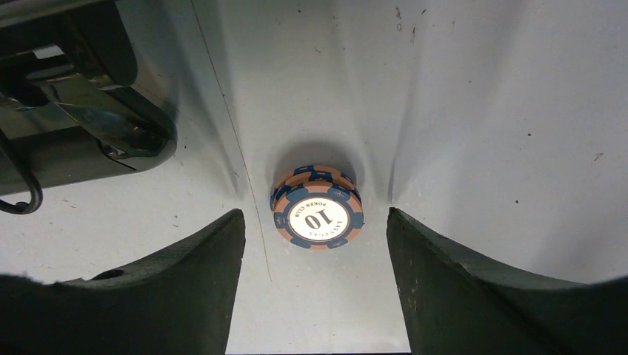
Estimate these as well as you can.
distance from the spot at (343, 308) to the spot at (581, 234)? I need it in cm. distance from the spot at (343, 308) to the spot at (581, 234) is roughly 13.8cm
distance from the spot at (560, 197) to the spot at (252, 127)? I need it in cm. distance from the spot at (560, 197) to the spot at (252, 127) is roughly 14.4cm
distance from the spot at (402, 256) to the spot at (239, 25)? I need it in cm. distance from the spot at (402, 256) to the spot at (239, 25) is roughly 10.2cm
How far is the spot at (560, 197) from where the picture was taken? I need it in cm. The depth of the spot at (560, 197) is 14.7cm.
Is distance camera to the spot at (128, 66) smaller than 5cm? no
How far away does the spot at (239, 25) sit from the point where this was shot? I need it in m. From the viewpoint of this photo, the spot at (239, 25) is 0.108m away.
